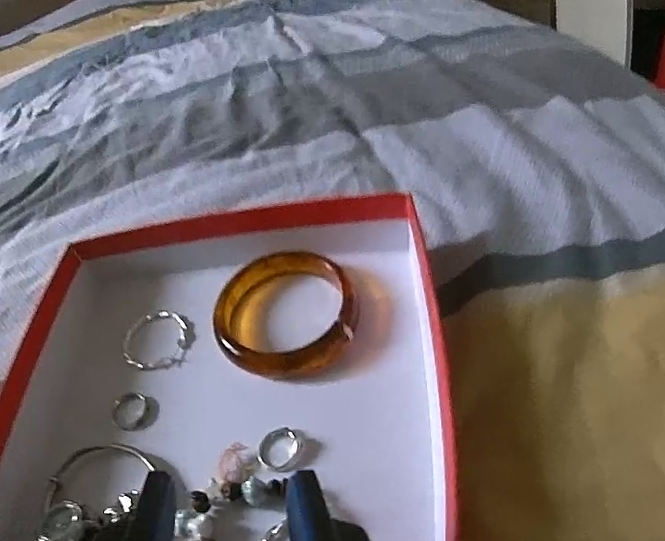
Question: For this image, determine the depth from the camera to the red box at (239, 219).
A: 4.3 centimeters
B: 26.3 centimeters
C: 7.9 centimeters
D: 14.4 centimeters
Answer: B

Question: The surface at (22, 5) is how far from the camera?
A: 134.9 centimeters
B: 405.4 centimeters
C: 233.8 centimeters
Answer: A

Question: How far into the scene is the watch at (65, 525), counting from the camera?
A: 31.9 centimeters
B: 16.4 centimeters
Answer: B

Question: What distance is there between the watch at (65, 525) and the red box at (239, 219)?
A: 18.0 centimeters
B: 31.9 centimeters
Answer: A

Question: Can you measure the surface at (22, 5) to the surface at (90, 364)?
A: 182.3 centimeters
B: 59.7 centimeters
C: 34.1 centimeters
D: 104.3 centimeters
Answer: A

